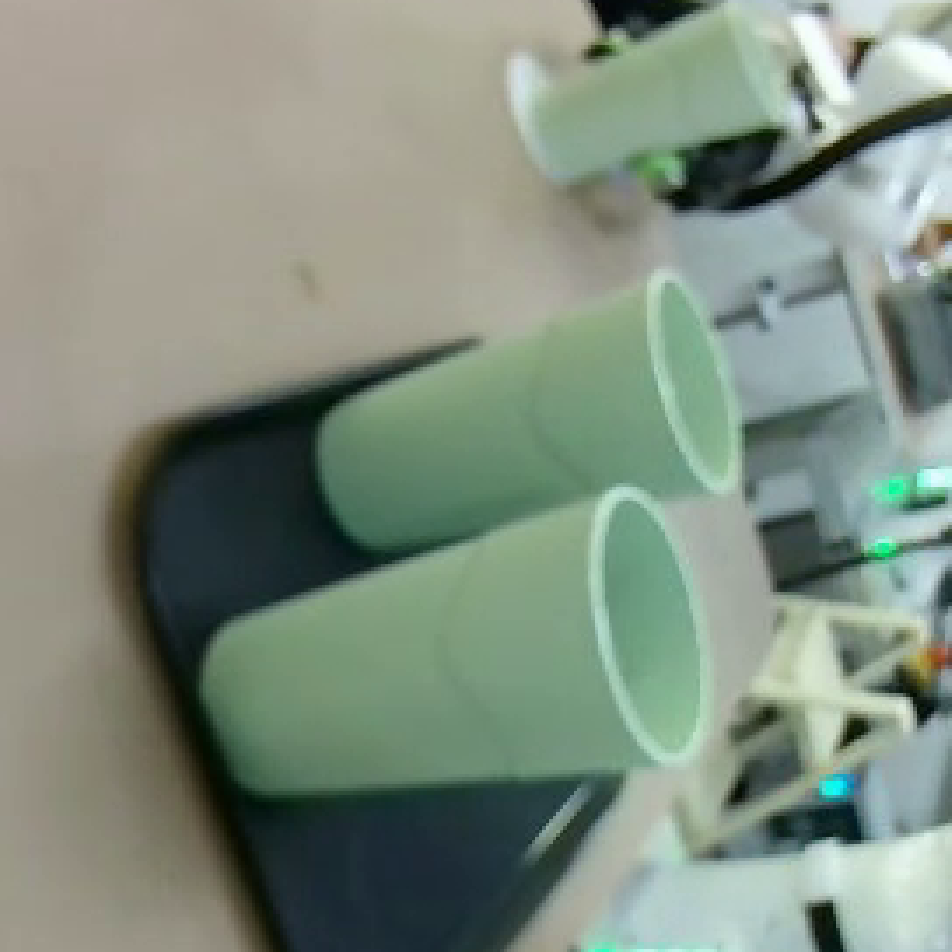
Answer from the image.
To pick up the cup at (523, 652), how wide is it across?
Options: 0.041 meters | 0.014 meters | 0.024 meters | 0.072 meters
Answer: 0.072 meters
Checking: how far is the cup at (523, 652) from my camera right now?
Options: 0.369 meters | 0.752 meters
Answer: 0.369 meters
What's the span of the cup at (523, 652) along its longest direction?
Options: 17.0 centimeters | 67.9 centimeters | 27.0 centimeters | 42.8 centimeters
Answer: 17.0 centimeters
